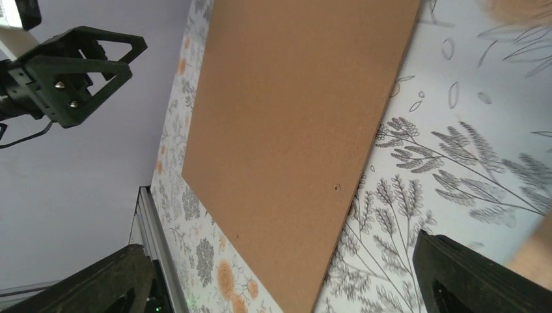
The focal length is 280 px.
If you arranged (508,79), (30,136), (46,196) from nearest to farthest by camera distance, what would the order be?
(508,79) < (30,136) < (46,196)

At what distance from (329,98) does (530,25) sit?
4.39 inches

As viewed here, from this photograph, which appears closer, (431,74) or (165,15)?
(431,74)

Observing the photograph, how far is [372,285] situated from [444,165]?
0.083 metres

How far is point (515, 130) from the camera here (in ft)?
0.390

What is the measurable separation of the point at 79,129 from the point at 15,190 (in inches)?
6.67

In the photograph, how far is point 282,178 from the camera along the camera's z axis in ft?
0.794

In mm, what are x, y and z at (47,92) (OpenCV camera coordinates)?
(-215, -62, 259)

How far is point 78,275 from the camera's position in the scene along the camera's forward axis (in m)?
0.068

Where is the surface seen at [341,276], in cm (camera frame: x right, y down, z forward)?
(4.3, 7.9, 18.7)

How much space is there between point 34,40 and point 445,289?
0.398 meters

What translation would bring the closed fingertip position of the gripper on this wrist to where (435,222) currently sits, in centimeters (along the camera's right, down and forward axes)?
(7.9, -0.2, 4.7)

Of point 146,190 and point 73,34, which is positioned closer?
point 73,34

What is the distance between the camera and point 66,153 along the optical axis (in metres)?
0.537

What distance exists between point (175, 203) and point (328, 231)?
1.127ft

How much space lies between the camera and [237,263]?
0.974 feet

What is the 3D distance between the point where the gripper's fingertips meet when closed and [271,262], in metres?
0.158

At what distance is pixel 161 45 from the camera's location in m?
0.514

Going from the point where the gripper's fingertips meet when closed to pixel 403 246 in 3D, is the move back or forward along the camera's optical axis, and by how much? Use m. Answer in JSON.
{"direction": "forward", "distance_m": 0.060}

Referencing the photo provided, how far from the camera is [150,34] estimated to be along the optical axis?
1.630 feet

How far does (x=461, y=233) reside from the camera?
133 millimetres

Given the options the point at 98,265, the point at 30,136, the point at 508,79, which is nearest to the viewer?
the point at 98,265

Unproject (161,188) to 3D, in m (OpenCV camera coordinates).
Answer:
(-0.222, 0.057, 0.537)

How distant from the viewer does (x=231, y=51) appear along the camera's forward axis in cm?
33.5

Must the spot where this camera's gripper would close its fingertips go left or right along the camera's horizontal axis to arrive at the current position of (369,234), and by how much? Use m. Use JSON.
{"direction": "right", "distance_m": 0.055}

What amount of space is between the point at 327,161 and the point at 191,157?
0.264 meters
